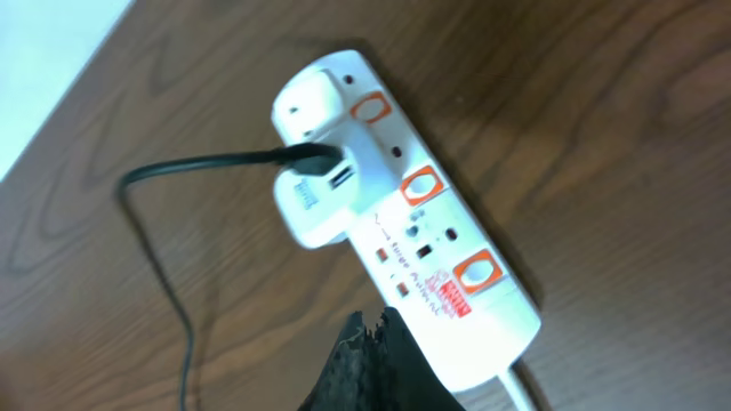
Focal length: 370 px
**28 cm — is the point at (522, 175) closer than that to the camera?**
yes

**the depth at the point at (296, 258), in cm?**
26.3 cm

**Give me the depth of the point at (541, 347). (Unit: cm)**
19.4 cm

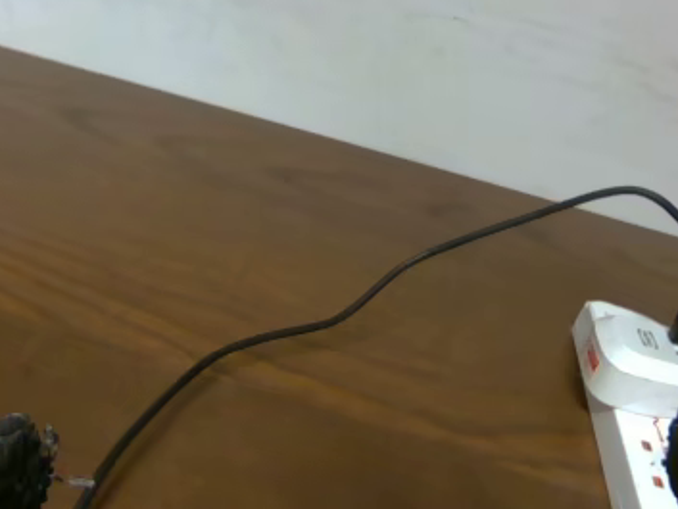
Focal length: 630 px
**50 cm — is the point at (531, 454) closer than that to the camera?**
yes

**the depth at the point at (279, 262), in cm?**
42.7 cm

**Give me the depth of the point at (304, 502). (Unit: cm)**
27.9 cm

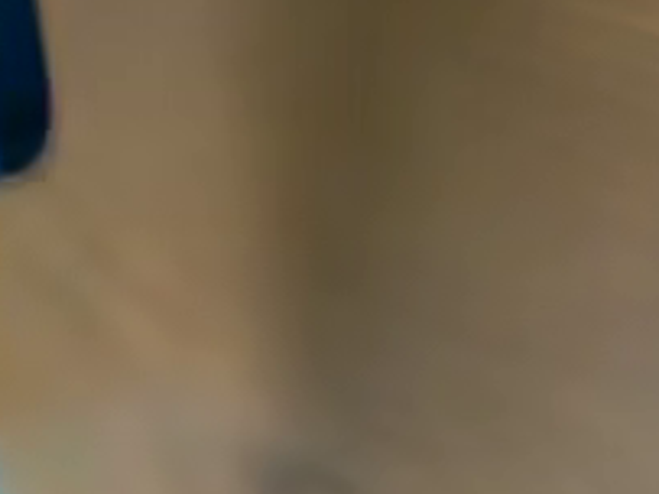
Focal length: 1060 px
**18 cm — is the point at (634, 381) closer than that to the camera?**
no

**the depth at the point at (186, 326), in cm?**
48.3 cm

**Give me the depth of the point at (611, 173). (Unit: cm)**
24.5 cm

